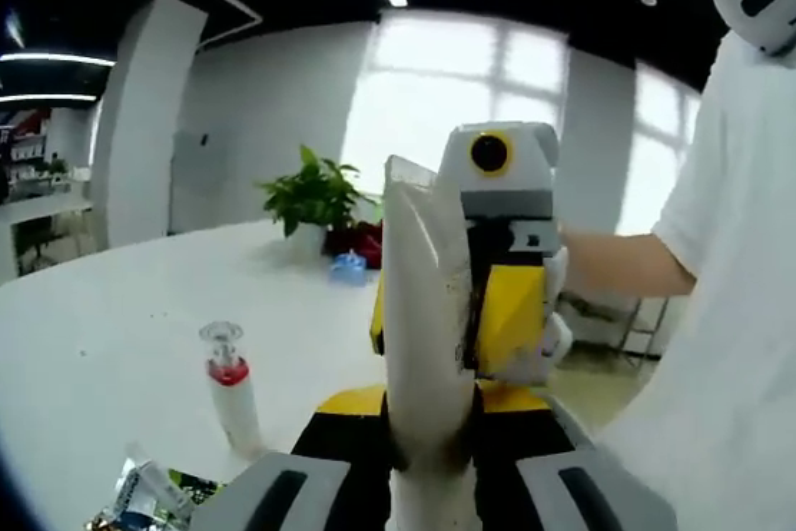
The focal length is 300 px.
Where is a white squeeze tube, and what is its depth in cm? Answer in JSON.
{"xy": [425, 242], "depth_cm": 7.6}
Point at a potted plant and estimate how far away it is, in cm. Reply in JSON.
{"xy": [314, 202], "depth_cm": 90.6}
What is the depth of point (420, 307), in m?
0.076
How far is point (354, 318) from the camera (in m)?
0.669
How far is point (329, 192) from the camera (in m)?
0.994
